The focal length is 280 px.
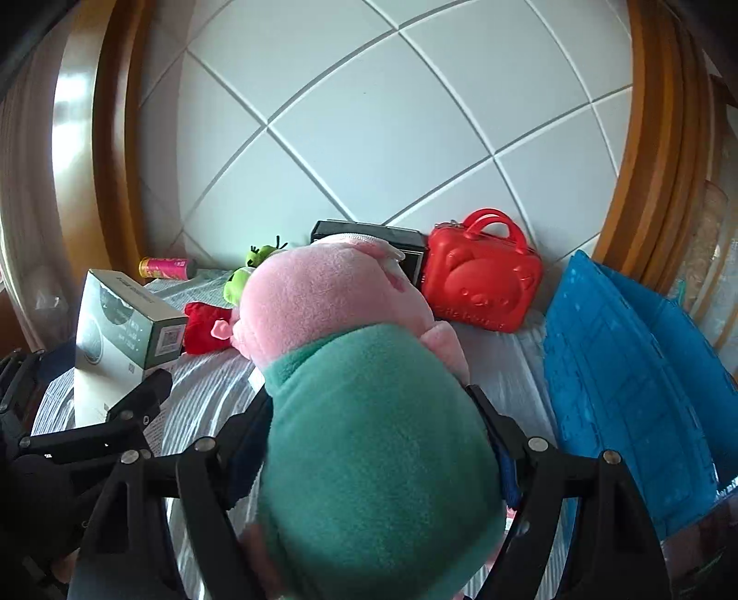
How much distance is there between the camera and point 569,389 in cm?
40.6

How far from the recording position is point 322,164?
0.65 m

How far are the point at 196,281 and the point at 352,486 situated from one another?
2.780 feet

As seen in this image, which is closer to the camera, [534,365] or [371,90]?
[371,90]

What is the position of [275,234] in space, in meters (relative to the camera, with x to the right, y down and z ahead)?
(-0.269, -0.225, 0.766)

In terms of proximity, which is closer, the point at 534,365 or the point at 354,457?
the point at 354,457

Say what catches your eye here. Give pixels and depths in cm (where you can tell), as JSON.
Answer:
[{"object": "green dress", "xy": [365, 416], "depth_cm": 7.3}, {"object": "red plush", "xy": [205, 326], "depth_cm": 49.2}, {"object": "red bear-face case", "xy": [485, 286], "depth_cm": 62.4}, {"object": "blue plastic basket", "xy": [637, 383]}, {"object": "black box", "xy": [390, 234]}]

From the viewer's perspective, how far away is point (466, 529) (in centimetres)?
5.8

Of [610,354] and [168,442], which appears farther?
[168,442]

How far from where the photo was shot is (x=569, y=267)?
512 millimetres

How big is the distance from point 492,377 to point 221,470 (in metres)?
0.62

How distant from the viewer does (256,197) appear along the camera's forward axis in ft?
2.30

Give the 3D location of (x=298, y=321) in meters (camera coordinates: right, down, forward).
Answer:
(-0.025, 0.003, 0.097)

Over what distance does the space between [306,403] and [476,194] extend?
0.77m

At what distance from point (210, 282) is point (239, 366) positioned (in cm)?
35.9

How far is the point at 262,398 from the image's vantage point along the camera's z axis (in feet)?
0.31

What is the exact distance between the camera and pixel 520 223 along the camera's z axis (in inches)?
28.73

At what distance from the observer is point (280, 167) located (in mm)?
654
